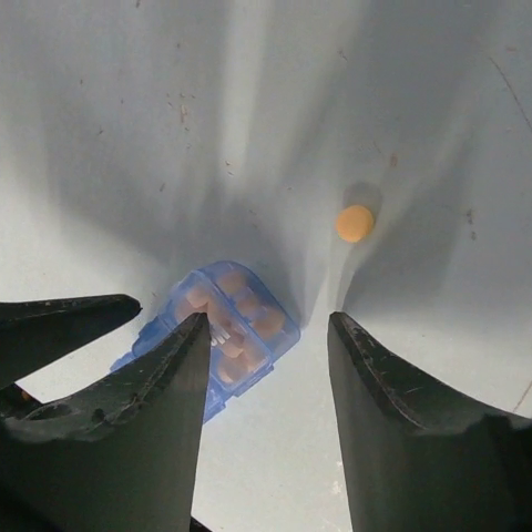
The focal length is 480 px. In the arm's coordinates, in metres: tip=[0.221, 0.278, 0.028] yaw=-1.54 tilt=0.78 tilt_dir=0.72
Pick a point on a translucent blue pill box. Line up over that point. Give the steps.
Translucent blue pill box: at (255, 331)
Going straight down, the gripper lands at: (294, 306)
Offset right in the image ≈ -0.006 m
Offset up in the image ≈ -0.005 m
Image right, in the arm's axes = (cos(yaw), sin(yaw)) = (cos(-1.54), sin(-1.54)) = (0.031, -1.000)
Image up, in the arm's axes = (-sin(yaw), cos(yaw)) = (1.000, 0.031)
Move = offset right × image right + offset up × image up = -0.006 × (0.031, -1.000) + (-0.005) × (1.000, 0.031) = (-0.005, 0.006) m
Goal = tip + move = (0.221, 0.278) + (-0.005, 0.006) = (0.216, 0.284) m
Length of the move = √((-0.005)² + 0.006²) = 0.008 m
Lined up already (within 0.02 m)? 0.008 < 0.02, so yes
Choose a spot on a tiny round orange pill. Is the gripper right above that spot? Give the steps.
Tiny round orange pill: at (356, 218)
Going straight down, the gripper lands at: (294, 306)
Offset right in the image ≈ 0.023 m
Offset up in the image ≈ 0.033 m
Image right, in the arm's axes = (cos(yaw), sin(yaw)) = (cos(-1.54), sin(-1.54)) = (0.031, -1.000)
Image up, in the arm's axes = (-sin(yaw), cos(yaw)) = (1.000, 0.031)
Move = offset right × image right + offset up × image up = 0.023 × (0.031, -1.000) + 0.033 × (1.000, 0.031) = (0.034, -0.022) m
Goal = tip + move = (0.221, 0.278) + (0.034, -0.022) = (0.255, 0.256) m
Length of the move = √(0.034² + (-0.022)²) = 0.040 m
Lined up (within 0.02 m)? 0.040 ≥ 0.02, so no
